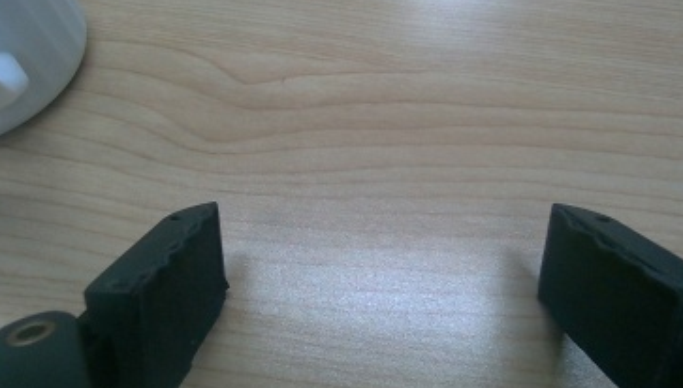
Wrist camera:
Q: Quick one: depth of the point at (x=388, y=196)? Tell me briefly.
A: 4.6 inches, roughly.
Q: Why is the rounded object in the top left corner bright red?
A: It isn't red; the rounded object in the top left corner is whitish.
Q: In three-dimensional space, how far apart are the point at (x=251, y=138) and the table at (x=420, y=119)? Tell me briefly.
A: Approximately 2.1 inches.
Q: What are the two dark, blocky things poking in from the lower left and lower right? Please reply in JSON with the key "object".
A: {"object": "gripper fingers"}
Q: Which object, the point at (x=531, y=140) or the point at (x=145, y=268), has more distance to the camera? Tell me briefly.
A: The point at (x=531, y=140), it's more distant.
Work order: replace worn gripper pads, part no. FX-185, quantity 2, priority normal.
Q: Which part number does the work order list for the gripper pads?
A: FX-185
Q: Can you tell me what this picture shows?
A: A robot gripper's two dark fingers are held open over a bare, light wood-grain surface, with part of a whitish rounded object in the upper left corner.
